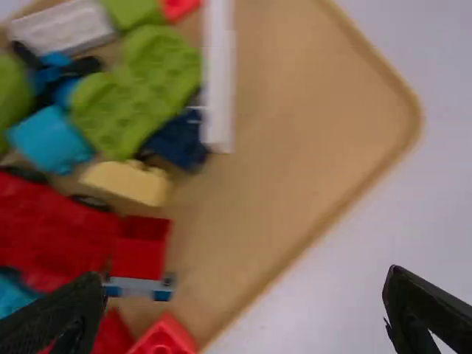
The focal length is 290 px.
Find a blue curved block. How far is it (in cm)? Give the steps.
Pixel: (45, 138)
Opposite edges: (29, 160), (72, 126)
Size in the image = √((72 - 29)² + (160 - 126)²) = 55 px
Physical size ≈ 3.4 cm
Depth = focal length × physical size / size in the image = 290 × 3.4 / 55 = 17.9 cm
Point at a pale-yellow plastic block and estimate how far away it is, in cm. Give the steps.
Pixel: (128, 180)
Opposite edges: (91, 166), (168, 191)
Size in the image = √((168 - 91)² + (191 - 166)²) = 81 px
Physical size ≈ 5.0 cm
Depth = focal length × physical size / size in the image = 290 × 5.0 / 81 = 17.9 cm
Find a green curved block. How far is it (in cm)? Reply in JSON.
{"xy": [15, 91], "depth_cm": 17.2}
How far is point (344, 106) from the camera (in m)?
0.233
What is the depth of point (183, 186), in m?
0.215
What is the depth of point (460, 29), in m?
0.252
